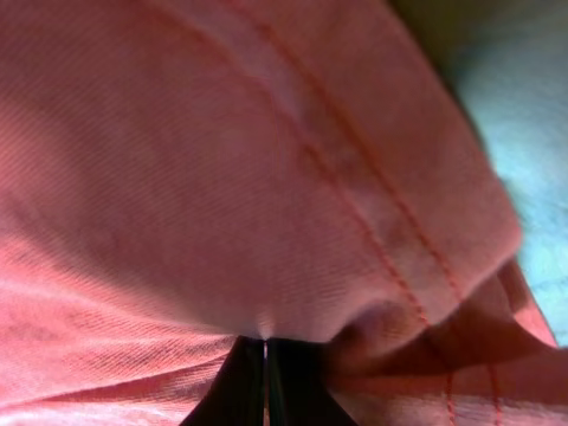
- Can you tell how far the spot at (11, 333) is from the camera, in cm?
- ~9.8 cm
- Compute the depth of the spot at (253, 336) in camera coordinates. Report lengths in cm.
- ~8.7 cm
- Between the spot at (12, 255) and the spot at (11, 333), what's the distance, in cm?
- ~3.2 cm
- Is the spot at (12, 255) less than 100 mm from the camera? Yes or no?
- yes
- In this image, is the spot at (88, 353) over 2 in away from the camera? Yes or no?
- yes
